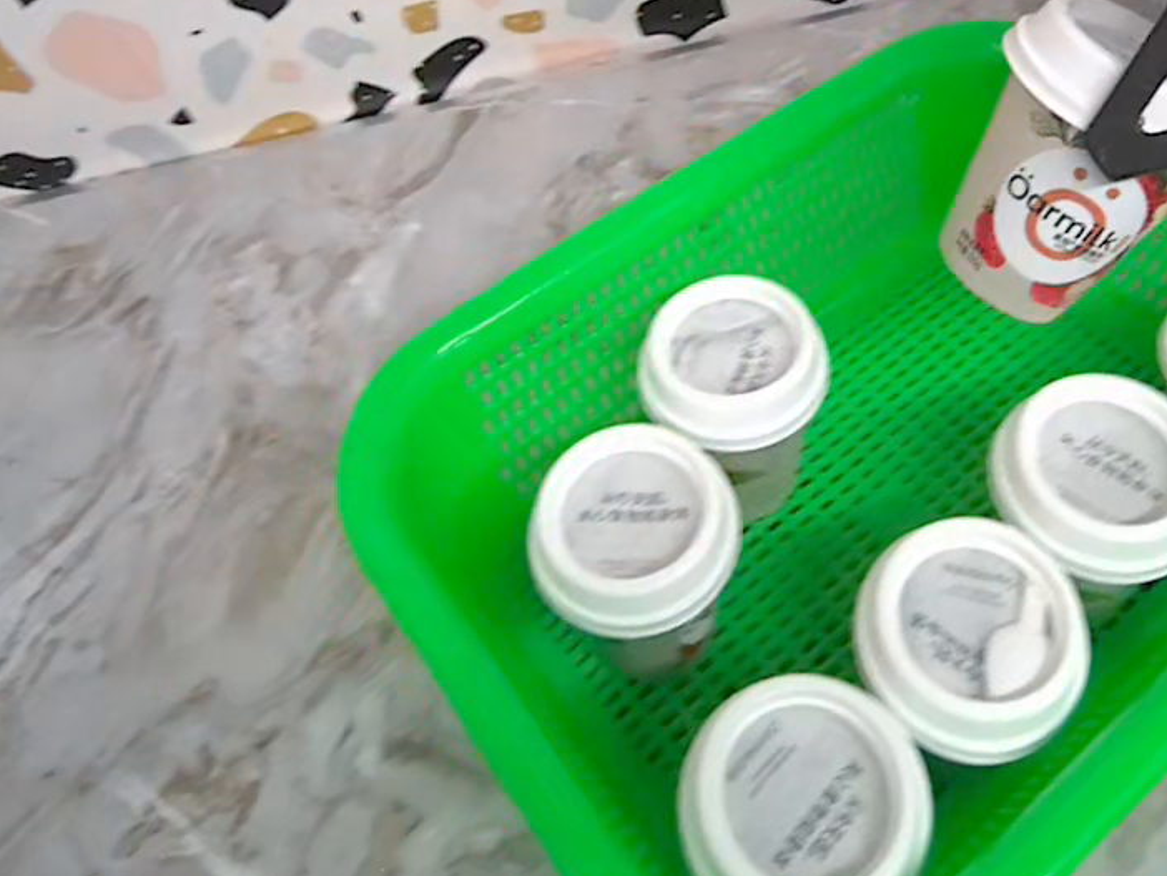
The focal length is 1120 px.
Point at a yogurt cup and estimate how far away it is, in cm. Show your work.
Pixel: (629, 532)
Endpoints: (553, 466), (716, 607)
Span in the image = sqrt((716 - 553)**2 + (607 - 466)**2) = 216 px
Physical span ~ 7.2 cm
Distance from the camera = focal length * physical span / span in the image = 1120 * 7.2 / 216 = 37.3 cm
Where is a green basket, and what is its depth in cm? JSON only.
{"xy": [817, 200], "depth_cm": 50.0}
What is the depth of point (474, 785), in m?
0.407
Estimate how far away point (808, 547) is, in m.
0.452
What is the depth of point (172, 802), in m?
0.410
